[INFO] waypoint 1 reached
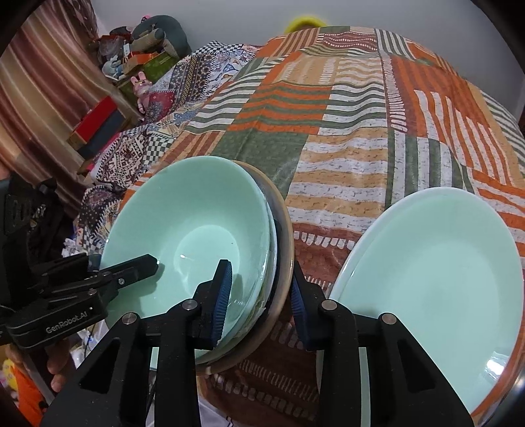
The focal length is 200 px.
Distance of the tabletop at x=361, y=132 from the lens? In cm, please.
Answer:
15.8 centimeters
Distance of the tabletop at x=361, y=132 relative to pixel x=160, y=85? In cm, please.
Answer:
88.9 centimeters
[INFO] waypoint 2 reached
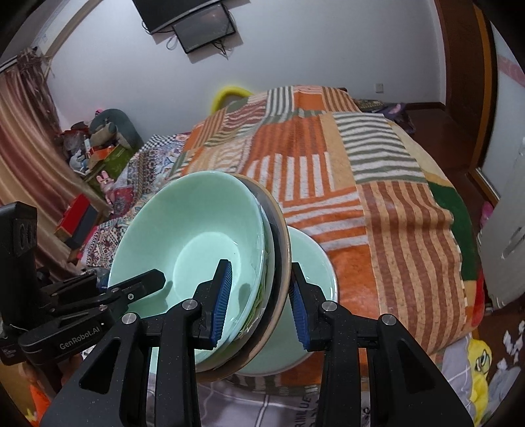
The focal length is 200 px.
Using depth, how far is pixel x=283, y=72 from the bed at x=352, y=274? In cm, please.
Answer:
155.4 centimeters
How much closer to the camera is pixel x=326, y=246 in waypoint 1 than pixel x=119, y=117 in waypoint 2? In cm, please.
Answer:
115.4 centimeters
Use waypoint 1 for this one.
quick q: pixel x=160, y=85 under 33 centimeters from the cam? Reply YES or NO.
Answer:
NO
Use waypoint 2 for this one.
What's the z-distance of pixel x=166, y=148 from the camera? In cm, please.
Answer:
93.7 centimeters
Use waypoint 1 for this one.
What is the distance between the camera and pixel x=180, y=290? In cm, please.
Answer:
15.3 centimeters
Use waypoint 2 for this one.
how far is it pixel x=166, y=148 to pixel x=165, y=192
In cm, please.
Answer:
93.6 centimeters
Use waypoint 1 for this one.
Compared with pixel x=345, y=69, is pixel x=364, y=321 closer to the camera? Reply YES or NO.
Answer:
YES
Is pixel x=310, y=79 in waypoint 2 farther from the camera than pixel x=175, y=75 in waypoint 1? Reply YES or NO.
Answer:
YES
